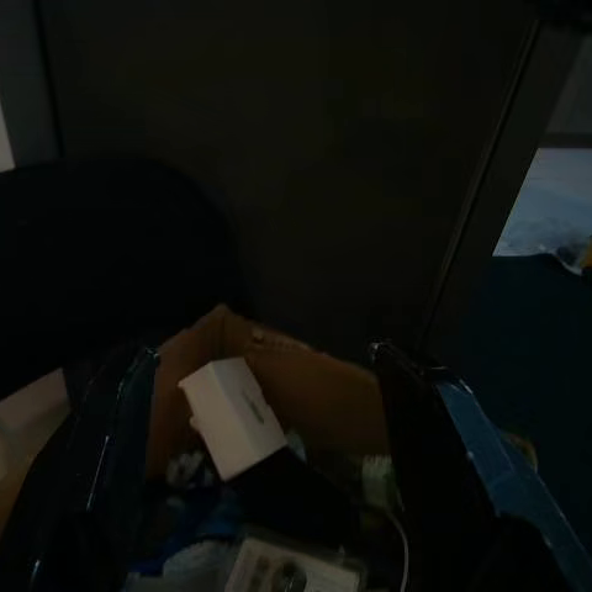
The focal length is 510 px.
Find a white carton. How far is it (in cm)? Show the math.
Pixel: (234, 417)
Edge pixels: (203, 366), (257, 462)
Span in pixels = sqrt((257 - 203)**2 + (462 - 366)**2) = 110 px
True span ~ 10.6 cm
Distance from the camera = focal length * true span / span in pixels = 510 * 10.6 / 110 = 49.1 cm
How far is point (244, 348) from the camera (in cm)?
54.7
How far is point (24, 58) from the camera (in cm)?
48.3
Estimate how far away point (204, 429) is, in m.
0.496
